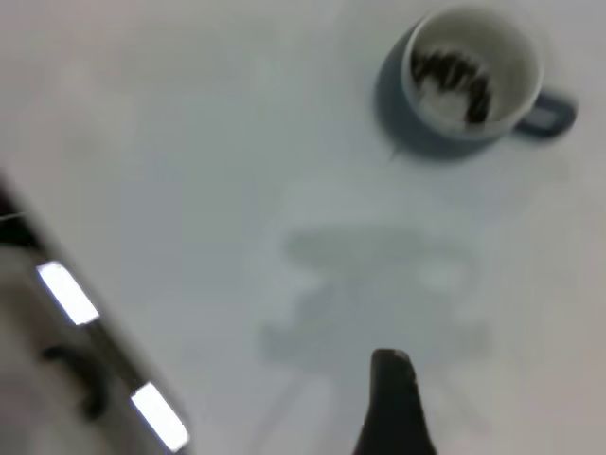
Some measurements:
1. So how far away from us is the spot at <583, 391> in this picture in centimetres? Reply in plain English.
Its depth is about 42.1 cm.
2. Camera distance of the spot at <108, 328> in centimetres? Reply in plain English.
Roughly 42.2 cm from the viewpoint.
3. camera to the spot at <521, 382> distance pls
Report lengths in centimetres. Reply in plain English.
42.1 cm.
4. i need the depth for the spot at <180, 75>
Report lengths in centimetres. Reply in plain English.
Roughly 42.3 cm.
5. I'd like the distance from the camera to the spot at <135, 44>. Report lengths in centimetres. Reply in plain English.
42.3 cm, roughly.
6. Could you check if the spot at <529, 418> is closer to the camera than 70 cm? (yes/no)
Yes
